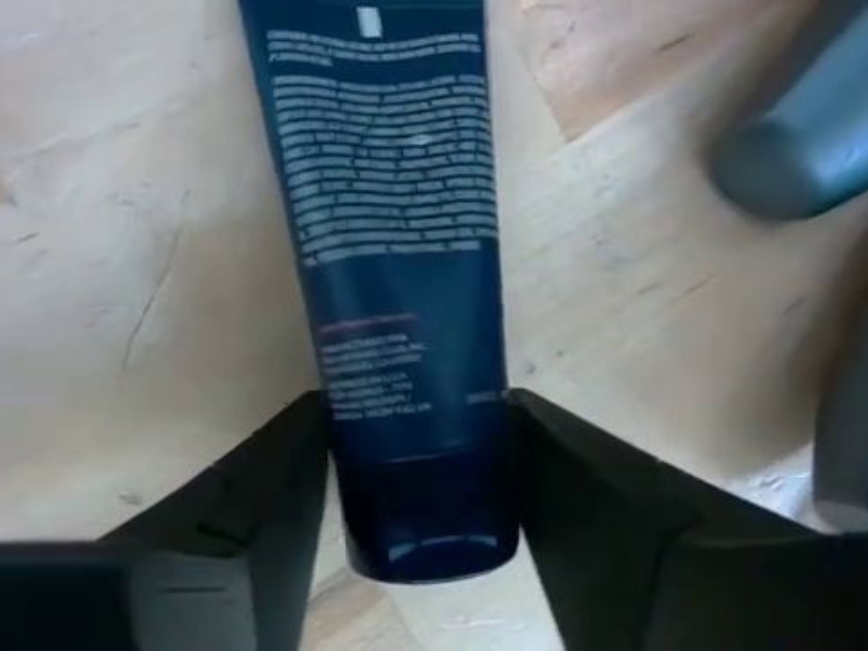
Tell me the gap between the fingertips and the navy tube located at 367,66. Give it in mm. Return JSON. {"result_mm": 62}
